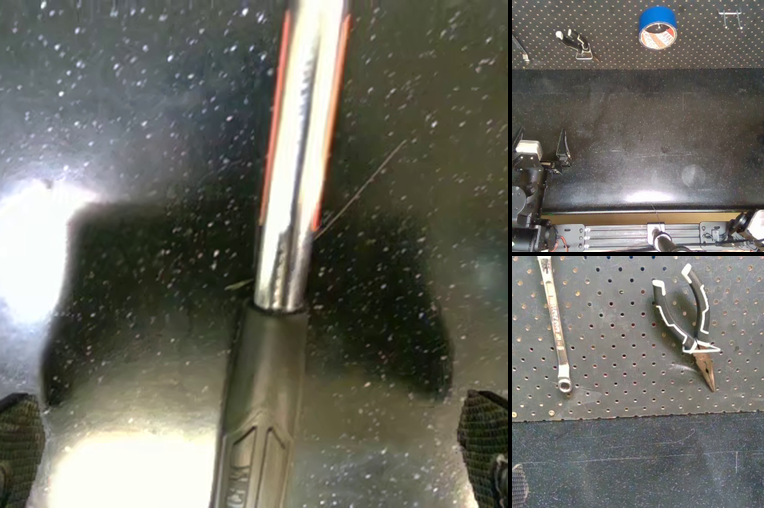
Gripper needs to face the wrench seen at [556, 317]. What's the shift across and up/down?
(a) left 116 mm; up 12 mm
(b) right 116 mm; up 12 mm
a
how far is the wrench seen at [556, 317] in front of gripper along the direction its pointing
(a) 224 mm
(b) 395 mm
a
